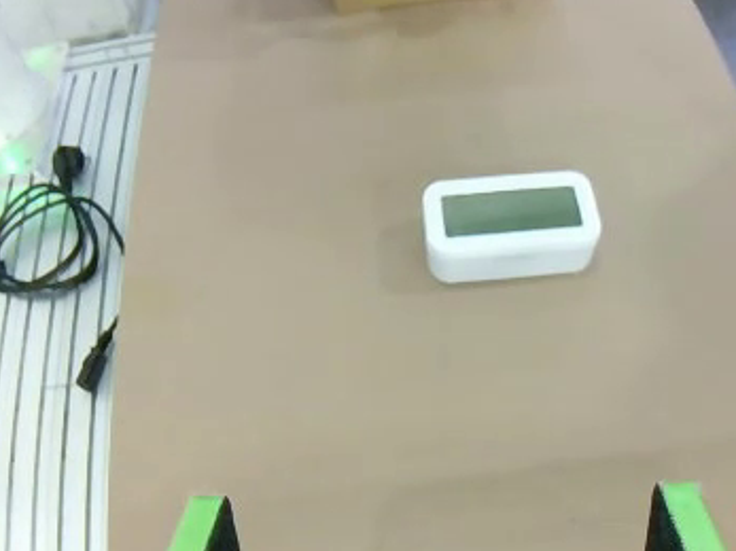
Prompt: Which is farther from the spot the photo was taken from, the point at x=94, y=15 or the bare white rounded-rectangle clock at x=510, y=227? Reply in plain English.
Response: Between the bare white rounded-rectangle clock at x=510, y=227 and the point at x=94, y=15, the one that lies farther from the camera is the point at x=94, y=15.

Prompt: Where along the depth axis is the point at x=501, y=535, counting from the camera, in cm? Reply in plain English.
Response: The point at x=501, y=535 is at a depth of 50.8 cm.

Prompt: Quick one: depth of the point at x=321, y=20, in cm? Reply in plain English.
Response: The camera sees the point at x=321, y=20 at a depth of 79.9 cm.

